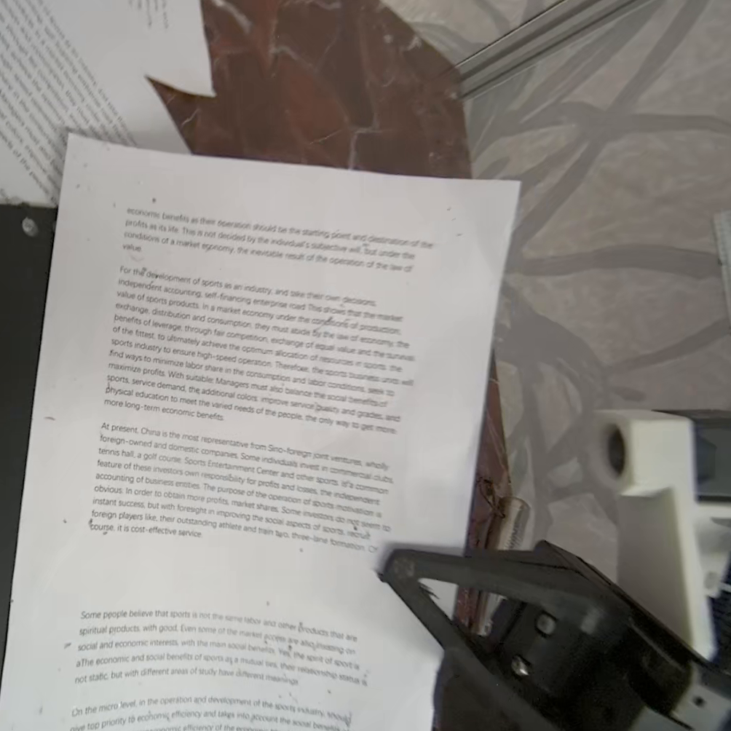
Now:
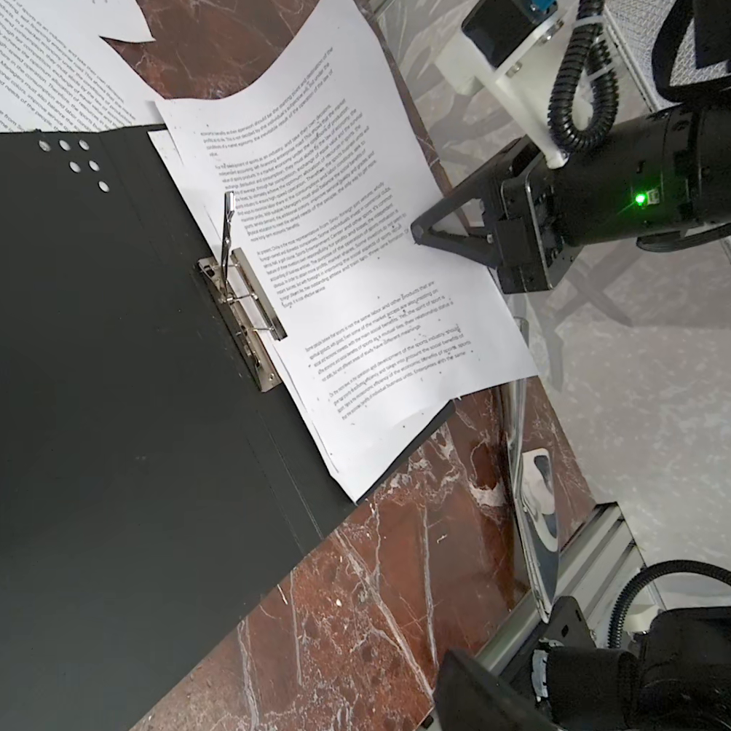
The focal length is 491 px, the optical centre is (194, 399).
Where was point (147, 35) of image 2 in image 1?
[207, 85]
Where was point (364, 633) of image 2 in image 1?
out of view
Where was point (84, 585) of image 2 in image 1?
out of view
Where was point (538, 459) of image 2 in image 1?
hidden
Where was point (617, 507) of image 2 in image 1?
hidden
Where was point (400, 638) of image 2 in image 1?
out of view
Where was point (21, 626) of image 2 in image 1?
out of view
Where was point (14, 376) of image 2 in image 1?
out of view
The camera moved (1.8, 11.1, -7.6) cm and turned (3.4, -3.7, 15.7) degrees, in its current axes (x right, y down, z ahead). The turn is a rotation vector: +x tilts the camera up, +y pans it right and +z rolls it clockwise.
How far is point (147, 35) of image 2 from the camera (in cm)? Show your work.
Same point in image 1: (207, 85)
Lens distortion: small, but non-square pixels can throw off triangulation
Depth ≈ 39.8 cm
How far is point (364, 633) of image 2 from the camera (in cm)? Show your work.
Same point in image 1: out of view, so can't triangulate
Depth ≈ 33.6 cm
